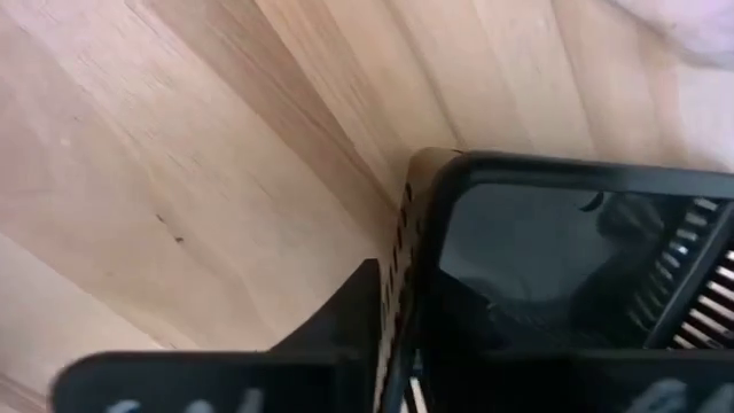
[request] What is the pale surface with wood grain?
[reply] It is a wooden surface, like a tabletop.
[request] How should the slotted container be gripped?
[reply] By its rim
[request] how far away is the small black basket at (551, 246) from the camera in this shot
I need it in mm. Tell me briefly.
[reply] Around 139mm.
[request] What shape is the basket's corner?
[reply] Rounded
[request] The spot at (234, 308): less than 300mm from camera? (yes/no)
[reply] yes
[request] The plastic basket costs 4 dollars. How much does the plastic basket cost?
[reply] The plastic basket costs 4 dollars.
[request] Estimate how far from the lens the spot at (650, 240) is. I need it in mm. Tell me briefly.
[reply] Around 144mm.
